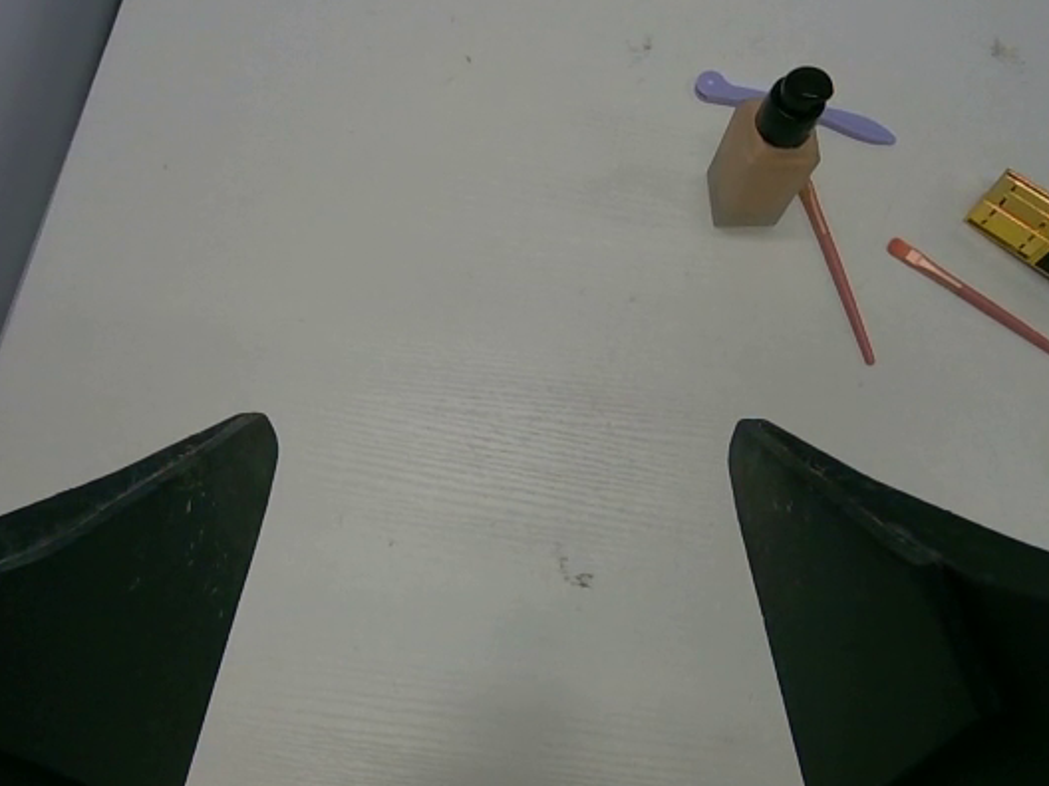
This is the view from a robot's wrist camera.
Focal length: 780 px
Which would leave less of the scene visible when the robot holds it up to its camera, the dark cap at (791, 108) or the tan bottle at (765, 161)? the tan bottle
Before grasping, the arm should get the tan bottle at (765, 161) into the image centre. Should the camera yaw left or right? right
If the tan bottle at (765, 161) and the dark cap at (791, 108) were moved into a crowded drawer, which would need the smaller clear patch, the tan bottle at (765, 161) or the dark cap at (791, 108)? the dark cap
